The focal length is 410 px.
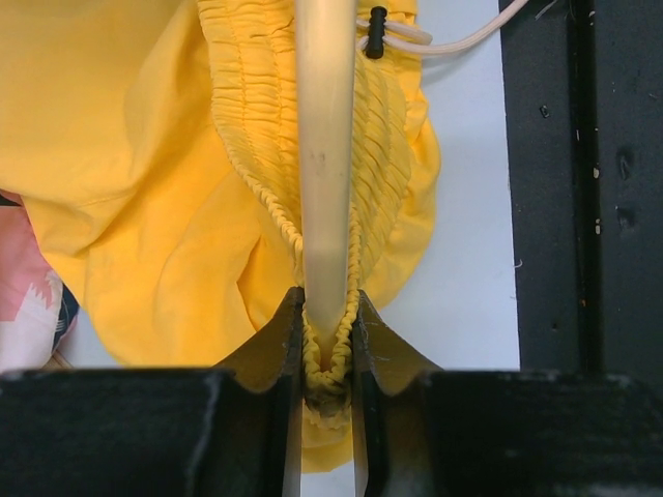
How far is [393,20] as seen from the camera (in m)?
0.214

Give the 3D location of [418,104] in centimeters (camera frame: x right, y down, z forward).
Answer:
(4.5, -8.1, 22.1)

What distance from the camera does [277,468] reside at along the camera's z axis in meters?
0.067

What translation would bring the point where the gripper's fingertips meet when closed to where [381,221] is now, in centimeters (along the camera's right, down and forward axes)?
(2.3, -3.2, 3.7)

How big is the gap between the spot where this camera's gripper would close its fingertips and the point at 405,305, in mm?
111

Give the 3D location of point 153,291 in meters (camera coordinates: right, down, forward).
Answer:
(-0.121, 0.027, 0.269)

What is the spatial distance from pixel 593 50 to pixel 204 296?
0.825ft

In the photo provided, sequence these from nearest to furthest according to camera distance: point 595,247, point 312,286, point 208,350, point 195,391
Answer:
1. point 195,391
2. point 312,286
3. point 595,247
4. point 208,350

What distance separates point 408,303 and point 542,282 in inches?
3.03

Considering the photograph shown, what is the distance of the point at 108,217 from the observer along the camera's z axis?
0.861 feet

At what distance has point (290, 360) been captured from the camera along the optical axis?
0.274ft

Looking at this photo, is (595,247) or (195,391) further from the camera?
(595,247)

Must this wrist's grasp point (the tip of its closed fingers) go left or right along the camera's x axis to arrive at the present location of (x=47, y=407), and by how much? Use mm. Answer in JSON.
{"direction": "left", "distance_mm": 22}

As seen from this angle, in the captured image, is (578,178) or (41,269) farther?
(41,269)

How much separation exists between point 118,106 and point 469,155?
0.220m

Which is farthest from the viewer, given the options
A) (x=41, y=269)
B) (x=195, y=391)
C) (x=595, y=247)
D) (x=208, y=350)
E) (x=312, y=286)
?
(x=41, y=269)

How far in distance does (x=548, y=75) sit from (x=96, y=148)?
270 mm

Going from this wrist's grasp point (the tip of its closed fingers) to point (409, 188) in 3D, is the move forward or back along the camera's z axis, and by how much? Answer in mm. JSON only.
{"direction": "forward", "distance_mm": 68}

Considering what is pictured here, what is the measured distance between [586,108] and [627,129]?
0.072ft

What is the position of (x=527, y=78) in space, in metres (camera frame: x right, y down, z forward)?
(0.104, -0.094, 0.216)

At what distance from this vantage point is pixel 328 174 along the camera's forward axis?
0.082 metres

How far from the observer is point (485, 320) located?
0.239m

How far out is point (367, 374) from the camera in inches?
2.96

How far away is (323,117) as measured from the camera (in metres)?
0.076

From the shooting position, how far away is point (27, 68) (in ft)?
0.844

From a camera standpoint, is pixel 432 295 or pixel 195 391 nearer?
pixel 195 391

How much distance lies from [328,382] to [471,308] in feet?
0.513
